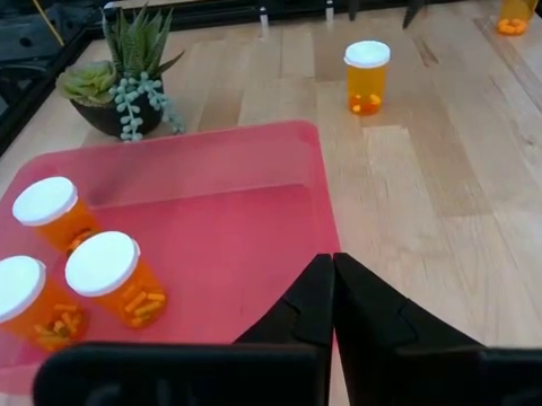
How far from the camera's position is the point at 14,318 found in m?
0.23

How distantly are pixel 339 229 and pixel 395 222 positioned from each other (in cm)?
4.8

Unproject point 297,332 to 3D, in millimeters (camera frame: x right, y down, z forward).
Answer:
(4, 22, 61)

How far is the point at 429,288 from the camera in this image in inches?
10.37

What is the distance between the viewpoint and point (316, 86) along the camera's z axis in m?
0.46

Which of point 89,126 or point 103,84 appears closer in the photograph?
point 103,84

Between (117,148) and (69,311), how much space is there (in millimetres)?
147

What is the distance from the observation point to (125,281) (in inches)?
9.30

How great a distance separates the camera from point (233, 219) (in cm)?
33.4

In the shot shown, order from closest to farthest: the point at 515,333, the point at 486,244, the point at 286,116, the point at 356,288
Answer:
the point at 356,288 → the point at 515,333 → the point at 486,244 → the point at 286,116

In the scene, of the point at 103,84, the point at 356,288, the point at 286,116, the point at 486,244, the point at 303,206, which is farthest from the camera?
the point at 286,116

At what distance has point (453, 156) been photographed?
1.138 feet

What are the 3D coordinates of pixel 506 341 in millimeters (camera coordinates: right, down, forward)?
(155, 91, 231)

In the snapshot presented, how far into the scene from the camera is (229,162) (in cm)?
34.7

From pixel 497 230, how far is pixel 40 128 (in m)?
0.53

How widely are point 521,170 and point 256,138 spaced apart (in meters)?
0.24

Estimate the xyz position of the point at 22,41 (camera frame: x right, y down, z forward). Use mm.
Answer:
(-1603, -1045, 2415)

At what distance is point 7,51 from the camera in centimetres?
238.2

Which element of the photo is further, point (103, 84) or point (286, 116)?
point (286, 116)

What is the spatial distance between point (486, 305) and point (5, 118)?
1.830ft

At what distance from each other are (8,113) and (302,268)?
43.4cm

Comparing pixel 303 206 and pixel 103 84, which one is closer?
pixel 303 206

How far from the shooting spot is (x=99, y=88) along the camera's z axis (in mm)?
381
